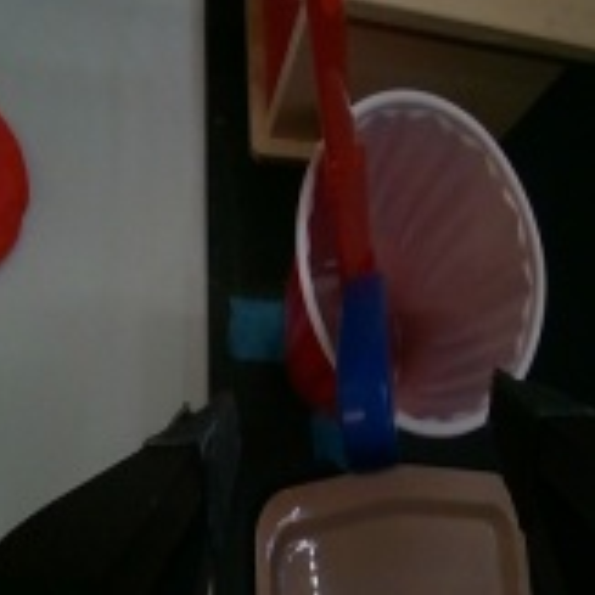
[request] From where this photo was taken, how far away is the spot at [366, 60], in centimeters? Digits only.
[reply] 26.7
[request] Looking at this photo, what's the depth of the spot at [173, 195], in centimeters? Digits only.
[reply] 26.6
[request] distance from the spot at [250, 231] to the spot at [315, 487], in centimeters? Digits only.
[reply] 9.3
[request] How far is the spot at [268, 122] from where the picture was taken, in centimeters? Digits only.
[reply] 27.8
